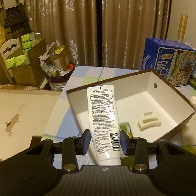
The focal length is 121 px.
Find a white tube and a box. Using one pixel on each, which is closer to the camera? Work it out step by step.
White tube: at (103, 116), depth: about 16.1 cm
Box: at (165, 91), depth: about 42.1 cm
Depths: 16.1 < 42.1
Closer to the camera: white tube
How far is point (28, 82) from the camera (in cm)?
99.3
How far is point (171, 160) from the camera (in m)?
0.060
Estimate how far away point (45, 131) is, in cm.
37.6
